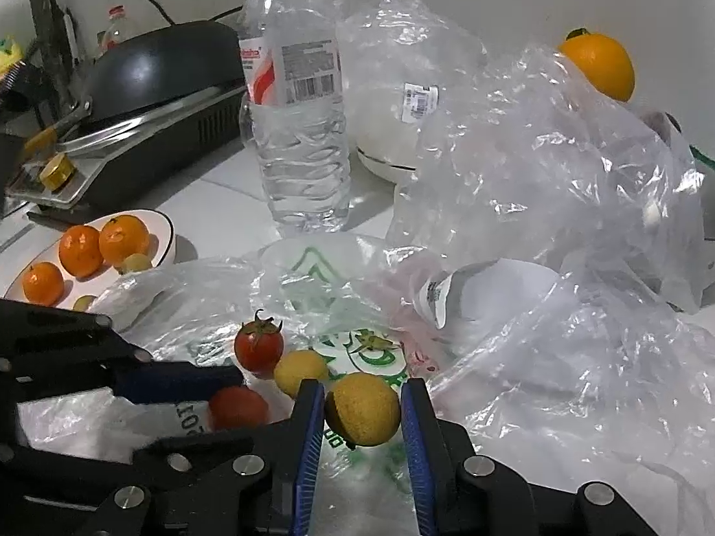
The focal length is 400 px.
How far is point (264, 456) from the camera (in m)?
0.082
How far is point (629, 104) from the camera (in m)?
0.387
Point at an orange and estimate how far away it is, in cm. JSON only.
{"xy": [80, 257], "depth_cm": 27.0}
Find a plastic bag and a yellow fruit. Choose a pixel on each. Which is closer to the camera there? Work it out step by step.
Plastic bag: pixel (533, 166), depth ≈ 14.7 cm
Yellow fruit: pixel (361, 409), depth ≈ 11.7 cm
Compare the depths: 11.7 < 14.7
Closer: yellow fruit
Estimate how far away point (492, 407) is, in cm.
15.3
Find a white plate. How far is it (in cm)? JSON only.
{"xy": [163, 237], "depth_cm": 28.6}
